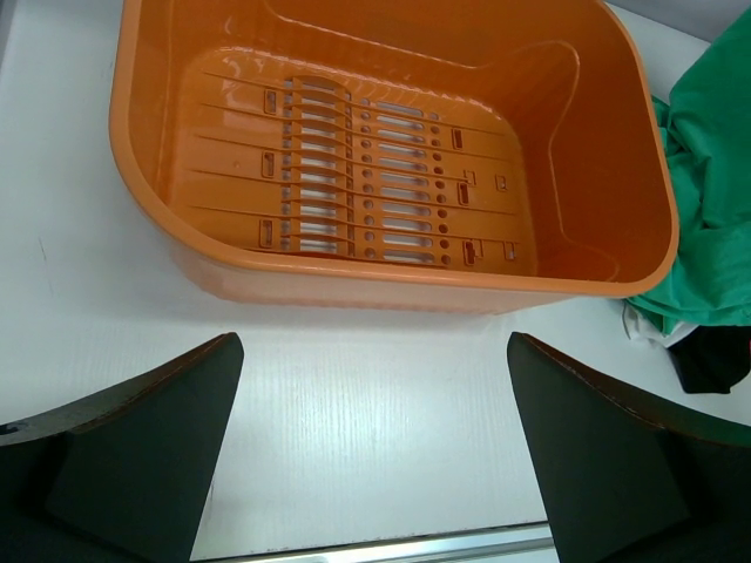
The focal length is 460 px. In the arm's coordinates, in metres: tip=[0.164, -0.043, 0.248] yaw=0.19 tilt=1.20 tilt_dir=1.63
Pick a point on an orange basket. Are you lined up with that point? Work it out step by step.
Orange basket: pixel (387, 276)
Going straight down, the gripper lands at: (275, 392)
Offset right in the image ≈ 0.036 m
Offset up in the image ≈ 0.052 m
Image right, in the arm's axes = (cos(yaw), sin(yaw)) = (cos(0.19), sin(0.19)) = (0.982, 0.189)
Image up, in the arm's axes = (-sin(yaw), cos(yaw)) = (-0.189, 0.982)
Move = offset right · image right + offset up · image up = 0.036 · (0.982, 0.189) + 0.052 · (-0.189, 0.982) = (0.026, 0.058) m
New position = tip + move = (0.164, -0.043) + (0.026, 0.058) = (0.190, 0.015) m
Length of the move = √(0.026² + 0.058²) = 0.064 m
Lined up (within 0.02 m)? 0.064 ≥ 0.02, so no
